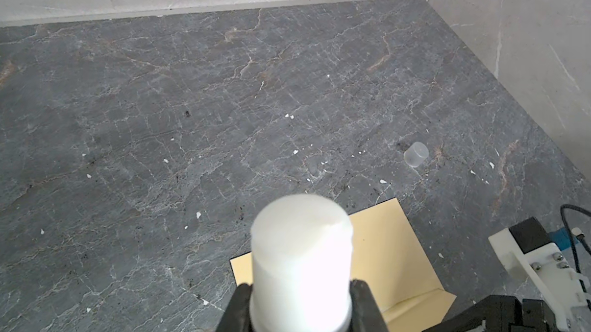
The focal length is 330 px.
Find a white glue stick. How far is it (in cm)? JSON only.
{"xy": [301, 230], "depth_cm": 7.2}
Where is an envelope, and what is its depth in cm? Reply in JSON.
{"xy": [389, 259], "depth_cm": 37.6}
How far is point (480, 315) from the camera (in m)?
0.258
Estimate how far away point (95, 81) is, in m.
0.393
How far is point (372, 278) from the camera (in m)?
0.357
